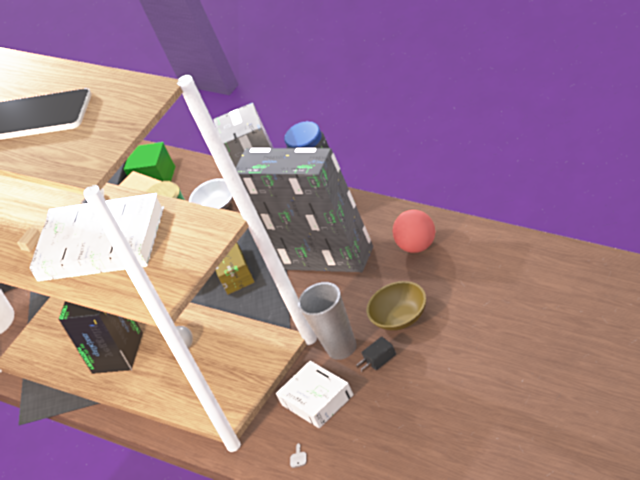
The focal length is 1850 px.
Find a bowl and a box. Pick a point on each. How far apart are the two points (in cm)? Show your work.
Bowl: pixel (213, 194), depth ≈ 316.5 cm
Box: pixel (234, 271), depth ≈ 295.3 cm
Difference in the image plane ≈ 13.6 cm
Depth difference = 316.5 − 295.3 = 21.2 cm
Straight-line distance = √(difference in the image plane² + depth difference²) = √(13.6² + 21.2²) = 25.2 cm
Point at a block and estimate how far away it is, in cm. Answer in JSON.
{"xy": [151, 162], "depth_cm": 319.5}
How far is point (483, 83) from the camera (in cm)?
433.5
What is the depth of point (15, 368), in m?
3.001
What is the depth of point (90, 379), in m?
2.924
